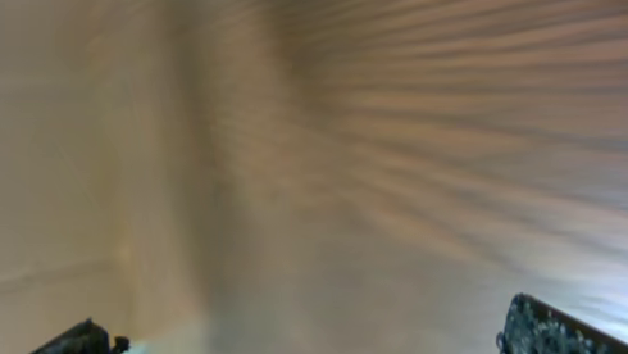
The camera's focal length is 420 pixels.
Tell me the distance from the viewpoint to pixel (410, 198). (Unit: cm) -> It's roughly 19.9cm from the lens.
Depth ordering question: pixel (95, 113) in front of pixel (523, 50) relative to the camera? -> no
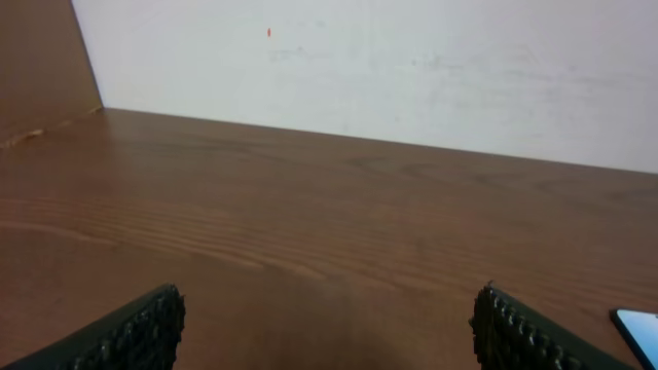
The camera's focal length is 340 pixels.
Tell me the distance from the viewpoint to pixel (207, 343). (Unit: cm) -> It's roughly 26.1cm from the lens.
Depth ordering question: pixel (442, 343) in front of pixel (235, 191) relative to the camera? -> yes
